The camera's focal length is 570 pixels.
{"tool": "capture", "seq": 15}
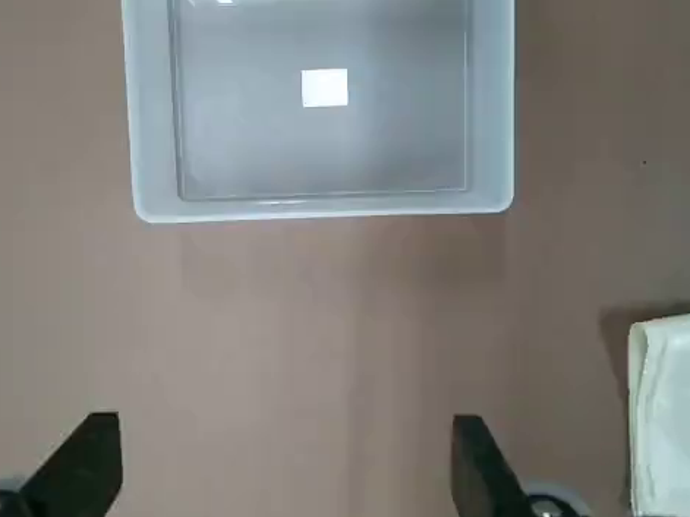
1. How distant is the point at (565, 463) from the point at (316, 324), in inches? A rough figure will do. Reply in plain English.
distance from the point at (316, 324) to the point at (565, 463) is roughly 12 inches
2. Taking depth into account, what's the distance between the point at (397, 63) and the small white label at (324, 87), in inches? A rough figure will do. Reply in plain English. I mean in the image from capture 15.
Taking depth into account, the point at (397, 63) and the small white label at (324, 87) are 3 inches apart.
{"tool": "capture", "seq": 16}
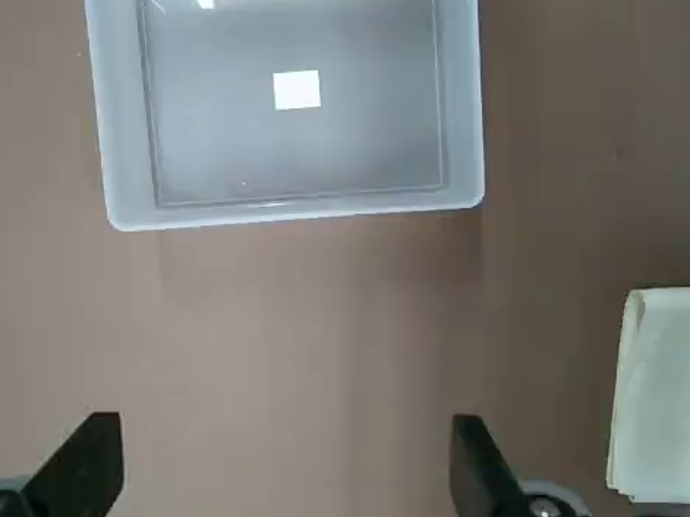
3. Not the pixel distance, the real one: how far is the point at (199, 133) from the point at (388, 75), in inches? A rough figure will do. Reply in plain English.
The direct distance between the point at (199, 133) and the point at (388, 75) works out to 8 inches.
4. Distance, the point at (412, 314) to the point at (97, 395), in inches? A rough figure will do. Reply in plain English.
The distance of the point at (412, 314) from the point at (97, 395) is about 14 inches.
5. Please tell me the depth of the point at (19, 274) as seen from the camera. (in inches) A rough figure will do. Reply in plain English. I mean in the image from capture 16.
The point at (19, 274) appears at a camera distance of 23 inches.
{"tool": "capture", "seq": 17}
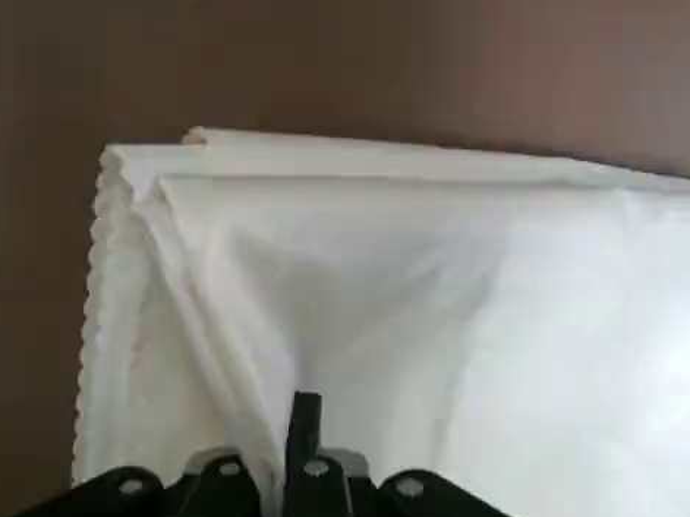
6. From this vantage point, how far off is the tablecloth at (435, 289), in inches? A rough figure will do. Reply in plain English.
The estimated depth of the tablecloth at (435, 289) from the camera is 8 inches.
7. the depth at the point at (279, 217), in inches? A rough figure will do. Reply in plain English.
The point at (279, 217) has a depth from the camera of 6 inches.
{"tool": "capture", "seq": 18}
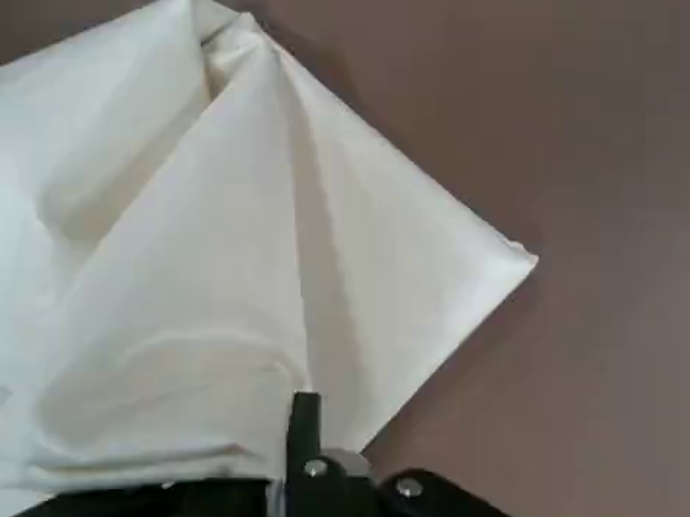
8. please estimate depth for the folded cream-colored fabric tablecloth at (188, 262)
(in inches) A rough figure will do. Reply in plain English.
Measured from the camera, the folded cream-colored fabric tablecloth at (188, 262) is 5 inches away.
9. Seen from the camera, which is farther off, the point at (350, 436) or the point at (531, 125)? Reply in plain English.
From the camera's viewpoint, the farther of the point at (350, 436) and the point at (531, 125) is the point at (531, 125).
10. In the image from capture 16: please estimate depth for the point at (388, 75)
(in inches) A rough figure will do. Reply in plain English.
The distance between the lens and the point at (388, 75) is 22 inches.
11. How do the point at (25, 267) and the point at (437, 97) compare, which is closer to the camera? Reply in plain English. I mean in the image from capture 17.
Of the two, the point at (25, 267) and the point at (437, 97), the one nearest the camera is the point at (25, 267).
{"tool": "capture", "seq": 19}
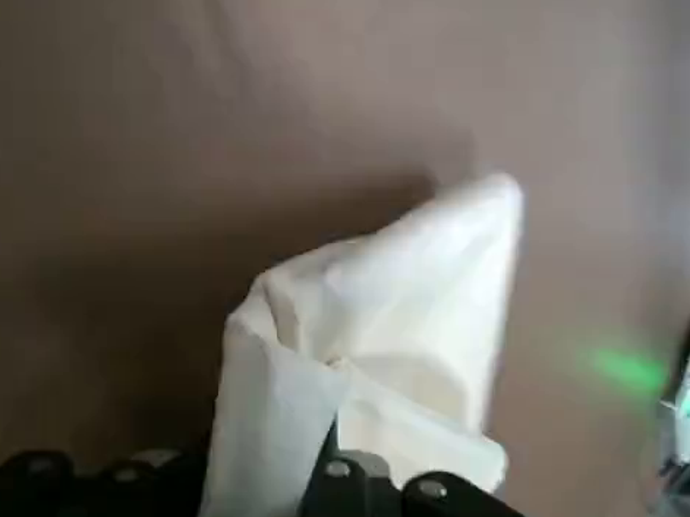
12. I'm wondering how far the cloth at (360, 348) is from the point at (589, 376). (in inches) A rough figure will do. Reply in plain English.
Between the point at (589, 376) and the cloth at (360, 348), the distance is 16 inches.
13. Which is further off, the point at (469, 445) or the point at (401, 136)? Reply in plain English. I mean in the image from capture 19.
Comparing the point at (401, 136) and the point at (469, 445), the more distant object is the point at (401, 136).
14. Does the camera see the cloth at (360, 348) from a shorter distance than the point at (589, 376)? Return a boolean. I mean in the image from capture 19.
True
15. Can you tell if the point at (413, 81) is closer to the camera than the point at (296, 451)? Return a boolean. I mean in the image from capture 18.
False
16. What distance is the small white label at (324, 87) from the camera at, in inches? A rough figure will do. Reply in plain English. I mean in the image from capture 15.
The picture puts the small white label at (324, 87) at a depth of 22 inches.
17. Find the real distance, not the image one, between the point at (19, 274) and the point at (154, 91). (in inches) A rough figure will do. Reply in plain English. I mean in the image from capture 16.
The 3D distance between the point at (19, 274) and the point at (154, 91) comes to 9 inches.
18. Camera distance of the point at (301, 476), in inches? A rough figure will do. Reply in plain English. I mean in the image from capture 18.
Relative to the camera, the point at (301, 476) sits at a depth of 4 inches.
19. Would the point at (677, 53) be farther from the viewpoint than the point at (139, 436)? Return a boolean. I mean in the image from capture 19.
True
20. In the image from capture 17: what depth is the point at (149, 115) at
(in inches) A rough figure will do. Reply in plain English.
In camera coordinates, the point at (149, 115) has a depth of 6 inches.
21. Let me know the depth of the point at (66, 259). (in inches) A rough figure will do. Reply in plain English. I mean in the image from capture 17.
The point at (66, 259) appears at a camera distance of 6 inches.
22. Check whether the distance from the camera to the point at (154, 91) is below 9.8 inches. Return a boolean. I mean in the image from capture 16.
False
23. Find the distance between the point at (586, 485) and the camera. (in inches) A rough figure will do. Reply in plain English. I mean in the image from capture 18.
The point at (586, 485) lies at roughly 10 inches from the camera.
